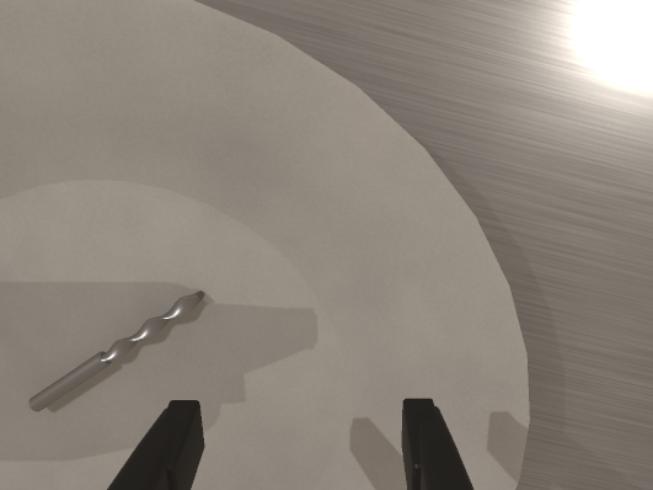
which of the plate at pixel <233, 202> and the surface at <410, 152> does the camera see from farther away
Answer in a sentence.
Between the plate at pixel <233, 202> and the surface at <410, 152>, the one lying at greater depth is the plate at pixel <233, 202>.
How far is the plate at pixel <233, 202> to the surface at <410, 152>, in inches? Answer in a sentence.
Measured in 3D, the distance from the plate at pixel <233, 202> to the surface at <410, 152> is 2.1 in.
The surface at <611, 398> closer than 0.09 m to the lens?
No
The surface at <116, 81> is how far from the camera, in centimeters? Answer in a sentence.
From where the picture was taken, the surface at <116, 81> is about 14.8 cm away.
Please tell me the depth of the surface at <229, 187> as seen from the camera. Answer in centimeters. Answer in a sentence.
The camera is separated from the surface at <229, 187> by 16.5 cm.
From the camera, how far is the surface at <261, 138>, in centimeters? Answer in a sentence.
Measured from the camera, the surface at <261, 138> is 15.2 cm away.
